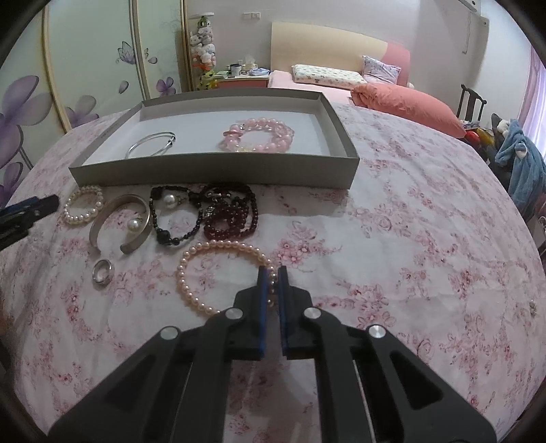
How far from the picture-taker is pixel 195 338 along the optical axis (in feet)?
0.214

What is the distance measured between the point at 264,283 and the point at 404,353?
0.239 feet

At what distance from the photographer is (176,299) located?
11.7cm

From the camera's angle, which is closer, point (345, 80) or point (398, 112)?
point (398, 112)

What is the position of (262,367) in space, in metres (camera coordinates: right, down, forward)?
(-0.005, 0.078, 0.094)

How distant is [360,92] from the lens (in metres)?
1.100

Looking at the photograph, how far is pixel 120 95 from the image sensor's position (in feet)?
2.947

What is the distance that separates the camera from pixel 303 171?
0.167 meters

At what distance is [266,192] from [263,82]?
1851 millimetres

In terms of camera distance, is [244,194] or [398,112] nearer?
[244,194]

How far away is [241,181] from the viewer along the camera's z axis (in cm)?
17.9

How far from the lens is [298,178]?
17.3 cm

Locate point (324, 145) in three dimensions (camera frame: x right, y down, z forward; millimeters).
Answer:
(62, -91, 230)

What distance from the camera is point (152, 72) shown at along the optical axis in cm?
111.5

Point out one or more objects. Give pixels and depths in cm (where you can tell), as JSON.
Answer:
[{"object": "tray", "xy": [212, 172], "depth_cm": 17.1}, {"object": "translucent pink bead bracelet", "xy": [259, 135]}]

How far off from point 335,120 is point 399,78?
2299mm

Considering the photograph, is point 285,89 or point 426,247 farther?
point 285,89

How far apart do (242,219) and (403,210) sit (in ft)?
0.481
